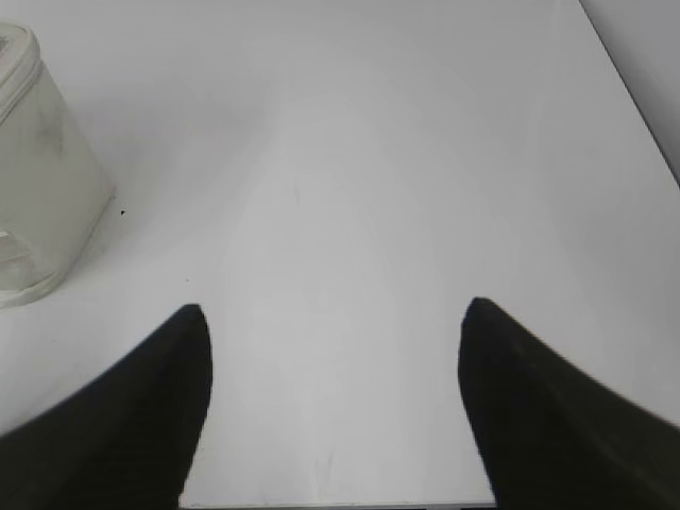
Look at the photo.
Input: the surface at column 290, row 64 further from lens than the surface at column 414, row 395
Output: Yep
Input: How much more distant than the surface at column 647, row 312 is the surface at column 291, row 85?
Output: 146 mm
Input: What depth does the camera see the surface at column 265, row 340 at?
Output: 361 mm
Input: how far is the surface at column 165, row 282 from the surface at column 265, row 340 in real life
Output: 91 mm
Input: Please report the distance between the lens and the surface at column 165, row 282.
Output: 389 mm
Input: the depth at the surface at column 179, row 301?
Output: 380 mm
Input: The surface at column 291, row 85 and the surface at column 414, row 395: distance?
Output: 327 mm
